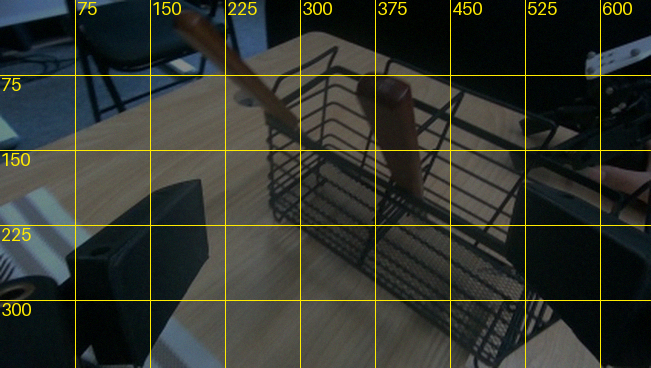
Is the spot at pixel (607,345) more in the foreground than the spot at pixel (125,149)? Yes.
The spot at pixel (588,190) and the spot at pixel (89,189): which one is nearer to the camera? spot at pixel (89,189)
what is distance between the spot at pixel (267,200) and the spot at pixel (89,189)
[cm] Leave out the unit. 17.1
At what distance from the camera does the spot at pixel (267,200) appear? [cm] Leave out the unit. 32.6
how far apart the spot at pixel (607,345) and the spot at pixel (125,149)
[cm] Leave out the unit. 40.9
